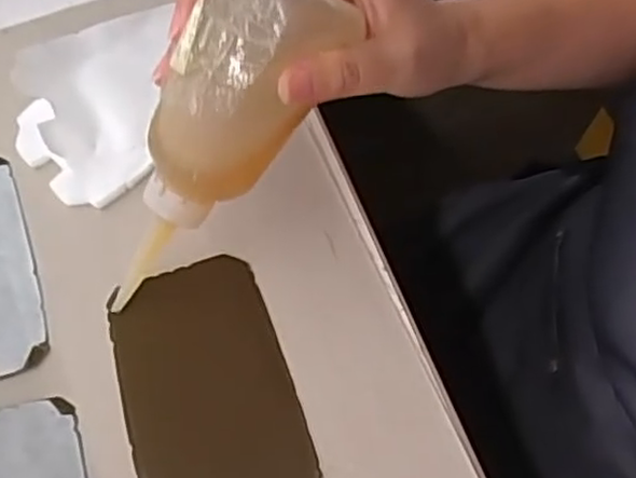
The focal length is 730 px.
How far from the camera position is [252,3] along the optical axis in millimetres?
267

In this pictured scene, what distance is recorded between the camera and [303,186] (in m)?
0.371

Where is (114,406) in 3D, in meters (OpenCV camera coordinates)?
(-0.093, 0.077, 0.332)

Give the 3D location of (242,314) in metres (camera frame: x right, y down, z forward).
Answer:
(-0.037, 0.036, 0.349)

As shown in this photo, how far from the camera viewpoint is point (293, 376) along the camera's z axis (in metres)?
0.338

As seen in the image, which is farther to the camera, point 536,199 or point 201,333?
point 536,199

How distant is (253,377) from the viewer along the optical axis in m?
0.337

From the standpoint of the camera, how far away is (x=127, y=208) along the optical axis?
370 millimetres

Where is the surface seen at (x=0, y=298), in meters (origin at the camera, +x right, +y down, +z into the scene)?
(-0.154, 0.029, 0.350)

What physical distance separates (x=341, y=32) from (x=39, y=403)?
0.212m

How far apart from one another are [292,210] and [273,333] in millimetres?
64

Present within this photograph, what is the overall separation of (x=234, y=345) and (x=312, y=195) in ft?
0.280

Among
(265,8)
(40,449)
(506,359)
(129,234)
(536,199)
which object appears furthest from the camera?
(536,199)

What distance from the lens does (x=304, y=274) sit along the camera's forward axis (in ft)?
1.178

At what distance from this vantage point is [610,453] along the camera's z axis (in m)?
0.388

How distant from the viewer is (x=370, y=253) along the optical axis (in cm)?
36.2

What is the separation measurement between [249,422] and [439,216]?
0.265 meters

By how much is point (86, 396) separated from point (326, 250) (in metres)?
0.133

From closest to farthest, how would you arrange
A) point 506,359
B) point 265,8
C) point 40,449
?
1. point 265,8
2. point 40,449
3. point 506,359

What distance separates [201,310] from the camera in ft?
1.142

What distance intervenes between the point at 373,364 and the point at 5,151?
0.221 meters

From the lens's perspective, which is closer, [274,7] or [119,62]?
[274,7]

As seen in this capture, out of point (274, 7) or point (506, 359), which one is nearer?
point (274, 7)
